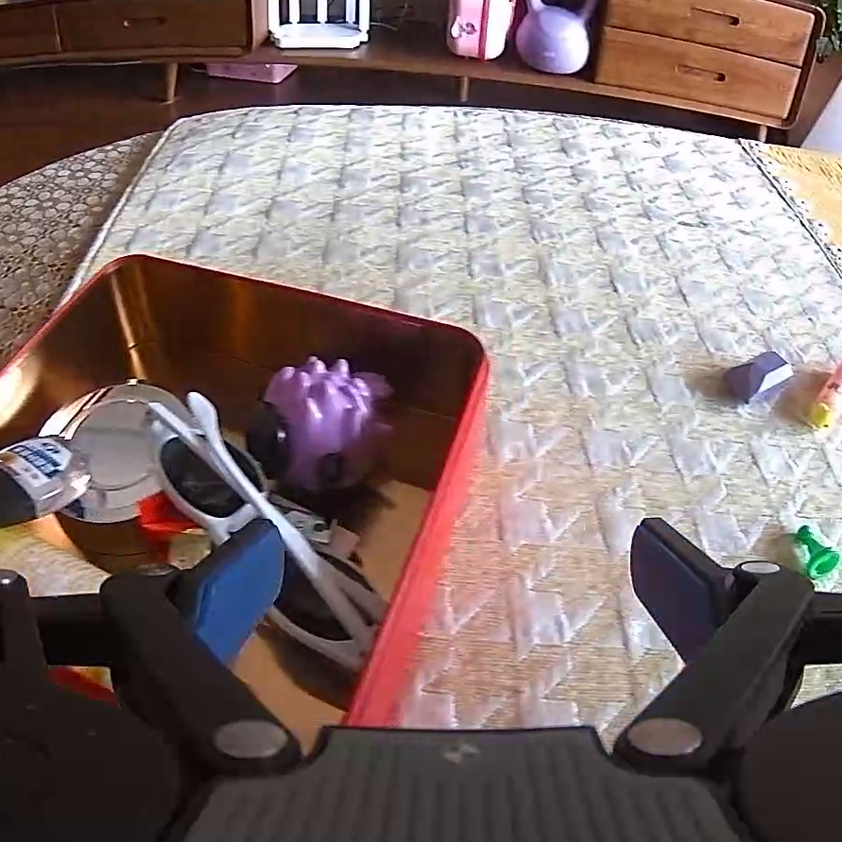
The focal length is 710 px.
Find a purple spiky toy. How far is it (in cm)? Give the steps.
Pixel: (316, 438)
Edges: (295, 485), (347, 363)
Size in pixels = √((347 − 295)² + (485 − 363)²) = 133 px
Real size ≈ 5.2 cm
Distance from the camera = focal length × real size / size in pixels = 710 × 5.2 / 133 = 27.8 cm
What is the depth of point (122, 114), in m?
1.645
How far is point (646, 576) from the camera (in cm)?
12.6
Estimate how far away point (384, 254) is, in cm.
42.3
